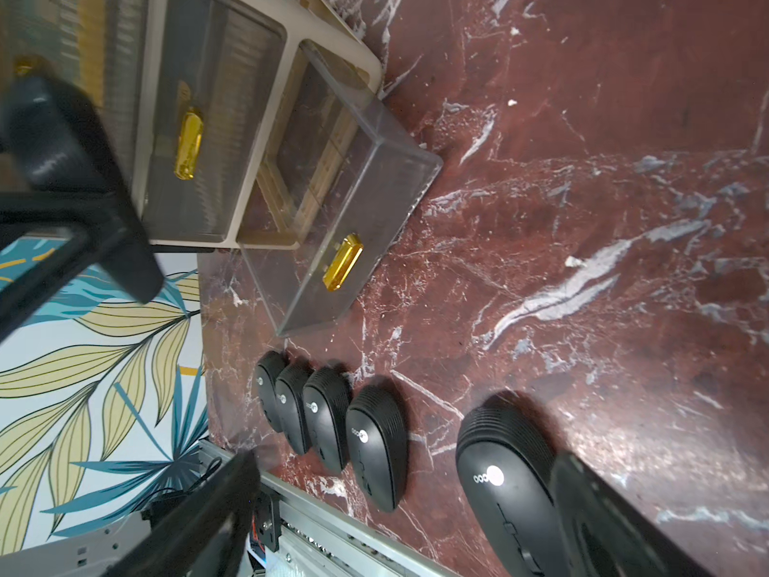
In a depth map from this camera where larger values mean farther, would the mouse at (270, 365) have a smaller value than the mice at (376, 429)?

no

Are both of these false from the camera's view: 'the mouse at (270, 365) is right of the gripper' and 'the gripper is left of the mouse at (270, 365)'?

yes

